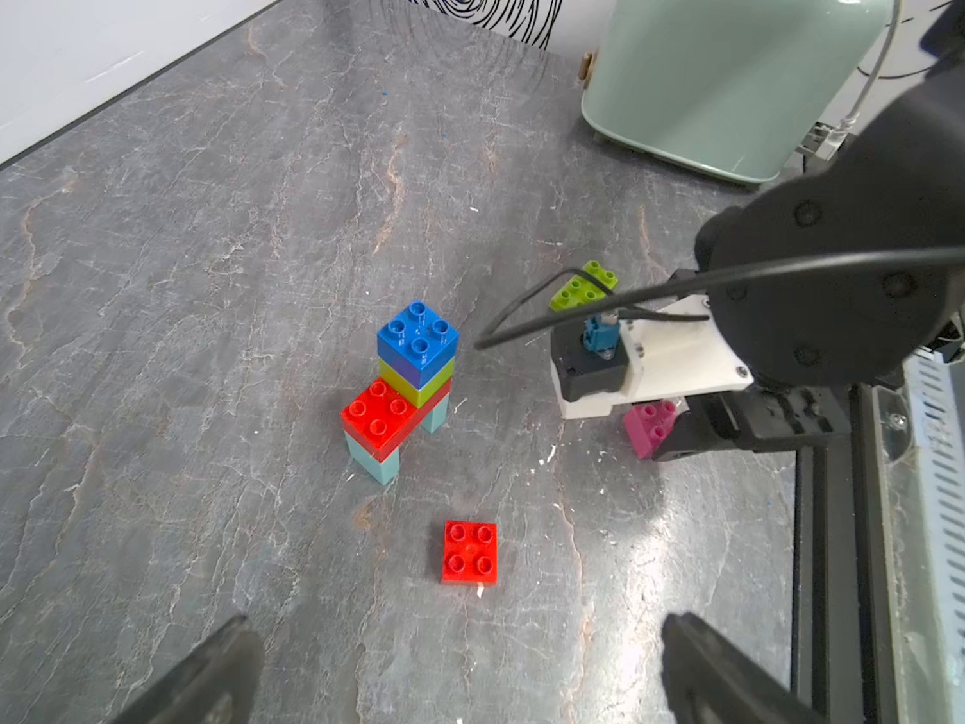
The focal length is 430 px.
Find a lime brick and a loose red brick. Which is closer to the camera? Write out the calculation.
Lime brick: at (581, 286), depth ~ 37.5 cm
Loose red brick: at (469, 552), depth ~ 25.2 cm
Depths: 25.2 < 37.5
Answer: loose red brick
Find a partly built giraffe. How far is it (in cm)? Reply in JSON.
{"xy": [401, 392], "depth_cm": 25.0}
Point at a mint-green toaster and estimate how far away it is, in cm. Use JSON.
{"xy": [715, 86], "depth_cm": 41.3}
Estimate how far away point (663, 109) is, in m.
0.44
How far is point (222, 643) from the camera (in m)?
0.08
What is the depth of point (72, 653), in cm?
22.5
